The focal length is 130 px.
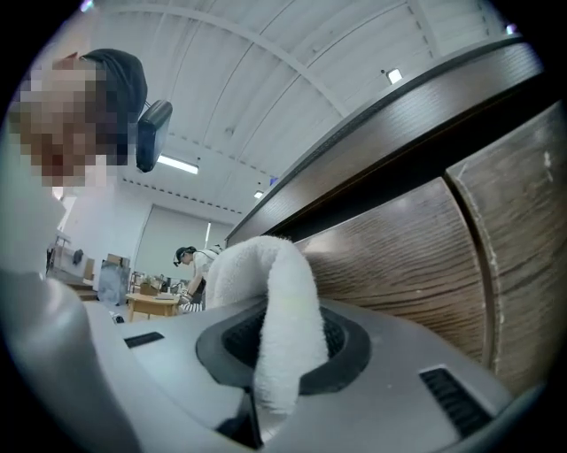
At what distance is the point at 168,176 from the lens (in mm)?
2508

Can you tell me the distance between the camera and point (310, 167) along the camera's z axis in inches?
5.61

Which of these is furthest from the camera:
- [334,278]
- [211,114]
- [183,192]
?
[183,192]

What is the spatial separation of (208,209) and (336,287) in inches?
175.26

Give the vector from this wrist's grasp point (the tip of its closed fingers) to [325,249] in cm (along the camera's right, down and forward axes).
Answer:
(4.2, -3.3, 0.9)

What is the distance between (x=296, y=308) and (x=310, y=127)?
257.6 centimetres

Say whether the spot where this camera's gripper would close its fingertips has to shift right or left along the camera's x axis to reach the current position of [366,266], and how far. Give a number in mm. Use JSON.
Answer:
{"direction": "right", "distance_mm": 64}

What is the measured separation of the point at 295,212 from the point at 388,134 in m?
0.116

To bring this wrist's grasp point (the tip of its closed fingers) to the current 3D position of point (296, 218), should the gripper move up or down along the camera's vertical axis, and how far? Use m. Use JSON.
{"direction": "up", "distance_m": 0.062}

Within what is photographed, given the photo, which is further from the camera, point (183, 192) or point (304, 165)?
point (183, 192)

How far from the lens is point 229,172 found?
2.736 metres

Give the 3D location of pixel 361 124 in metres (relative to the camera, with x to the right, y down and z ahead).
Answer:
(0.071, -0.096, 0.097)

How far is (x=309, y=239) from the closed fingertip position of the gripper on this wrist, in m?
0.056

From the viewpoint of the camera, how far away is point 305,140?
7.079 ft

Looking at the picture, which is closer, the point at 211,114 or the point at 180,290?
the point at 211,114

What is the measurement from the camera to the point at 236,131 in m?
1.910

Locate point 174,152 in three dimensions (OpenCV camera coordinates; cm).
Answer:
(-219.2, -147.3, 199.8)

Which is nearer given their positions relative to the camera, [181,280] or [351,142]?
[351,142]

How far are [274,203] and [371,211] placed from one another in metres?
0.128

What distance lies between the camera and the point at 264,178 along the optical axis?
2.858 meters

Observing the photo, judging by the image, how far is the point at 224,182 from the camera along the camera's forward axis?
2.995m

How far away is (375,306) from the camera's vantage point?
72mm

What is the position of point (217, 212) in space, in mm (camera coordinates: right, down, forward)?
(-2149, -446, 3938)

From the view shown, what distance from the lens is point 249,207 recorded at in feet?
13.249

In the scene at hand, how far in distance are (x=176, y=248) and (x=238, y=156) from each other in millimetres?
2950

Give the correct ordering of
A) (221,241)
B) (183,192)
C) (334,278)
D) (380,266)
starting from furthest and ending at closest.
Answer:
(221,241), (183,192), (334,278), (380,266)

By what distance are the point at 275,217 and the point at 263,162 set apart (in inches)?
108.59
